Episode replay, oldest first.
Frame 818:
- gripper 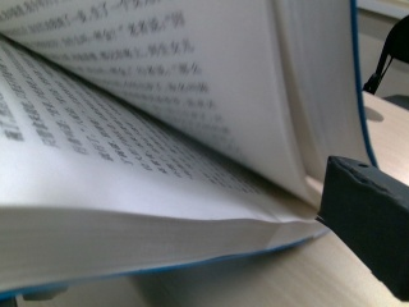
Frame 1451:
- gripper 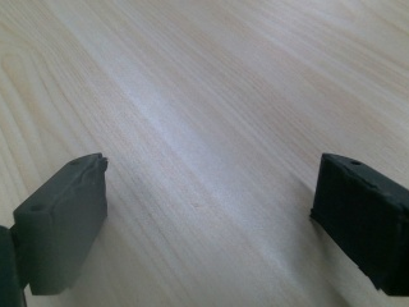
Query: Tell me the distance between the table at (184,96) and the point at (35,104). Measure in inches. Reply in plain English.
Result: Measured point to point, the table at (184,96) and the point at (35,104) are 2.7 in apart.
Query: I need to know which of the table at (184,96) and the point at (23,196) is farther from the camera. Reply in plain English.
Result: In this photo, of the table at (184,96) and the point at (23,196), the more distant one is the table at (184,96).
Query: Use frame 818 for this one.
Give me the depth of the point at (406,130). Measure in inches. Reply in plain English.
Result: The depth at the point at (406,130) is 14.9 in.
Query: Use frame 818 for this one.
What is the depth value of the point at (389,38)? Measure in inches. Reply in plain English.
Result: In camera coordinates, the point at (389,38) has a depth of 37.9 in.
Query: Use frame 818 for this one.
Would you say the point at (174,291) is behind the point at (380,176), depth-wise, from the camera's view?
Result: yes
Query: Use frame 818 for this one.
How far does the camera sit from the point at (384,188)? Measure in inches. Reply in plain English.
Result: The depth of the point at (384,188) is 3.0 in.
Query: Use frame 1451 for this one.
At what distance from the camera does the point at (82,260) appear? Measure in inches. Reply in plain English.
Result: Judging by eye, the point at (82,260) is 2.8 in from the camera.
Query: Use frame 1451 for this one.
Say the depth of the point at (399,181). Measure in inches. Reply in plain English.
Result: Relative to the camera, the point at (399,181) sits at a depth of 4.4 in.
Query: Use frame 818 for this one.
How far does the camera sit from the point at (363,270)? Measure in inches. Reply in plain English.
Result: From the lens, the point at (363,270) is about 7.3 in away.
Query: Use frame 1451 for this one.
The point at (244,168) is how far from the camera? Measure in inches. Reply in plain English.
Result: From where the picture was taken, the point at (244,168) is about 4.4 in away.
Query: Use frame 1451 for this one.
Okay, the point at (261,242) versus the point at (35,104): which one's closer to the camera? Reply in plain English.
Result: In the comparison between the point at (261,242) and the point at (35,104), the closer to the camera is the point at (261,242).
